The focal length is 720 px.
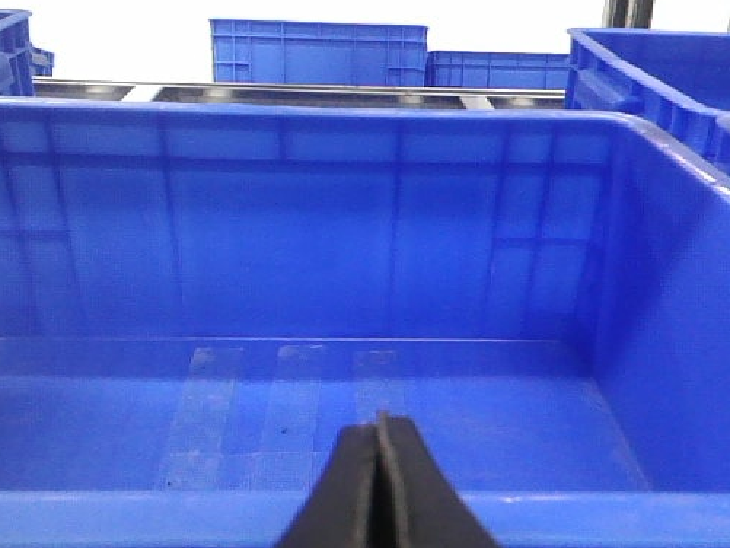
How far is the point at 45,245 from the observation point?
448mm

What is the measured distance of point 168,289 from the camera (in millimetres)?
465

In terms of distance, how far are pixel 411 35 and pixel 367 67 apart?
10.5 centimetres

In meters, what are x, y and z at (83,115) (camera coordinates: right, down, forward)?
(-0.160, -0.090, 0.412)

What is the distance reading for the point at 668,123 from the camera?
48.4 centimetres

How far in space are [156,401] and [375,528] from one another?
1.194ft

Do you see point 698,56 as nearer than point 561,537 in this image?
No

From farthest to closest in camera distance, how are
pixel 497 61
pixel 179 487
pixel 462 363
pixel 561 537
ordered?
1. pixel 497 61
2. pixel 462 363
3. pixel 179 487
4. pixel 561 537

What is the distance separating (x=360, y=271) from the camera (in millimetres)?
465

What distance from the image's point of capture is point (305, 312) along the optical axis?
47.8 cm

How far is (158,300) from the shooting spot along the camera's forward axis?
18.47 inches

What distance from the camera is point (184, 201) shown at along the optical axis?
1.434ft

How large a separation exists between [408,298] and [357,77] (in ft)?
3.433

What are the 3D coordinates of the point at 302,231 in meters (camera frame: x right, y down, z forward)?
(-0.039, -0.027, 0.449)

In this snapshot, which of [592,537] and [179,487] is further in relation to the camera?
[179,487]

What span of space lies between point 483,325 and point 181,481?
0.222m

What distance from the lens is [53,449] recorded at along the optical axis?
39.3 cm

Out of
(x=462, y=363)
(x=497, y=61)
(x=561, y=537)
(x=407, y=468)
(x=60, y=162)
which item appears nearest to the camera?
(x=407, y=468)

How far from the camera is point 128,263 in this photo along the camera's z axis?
455mm

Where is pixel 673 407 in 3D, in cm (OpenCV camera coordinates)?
(15.5, 6.7, 36.2)

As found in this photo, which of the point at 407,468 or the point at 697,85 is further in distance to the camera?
the point at 697,85

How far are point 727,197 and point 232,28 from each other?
1.224m

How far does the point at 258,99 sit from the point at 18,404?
28.66 inches
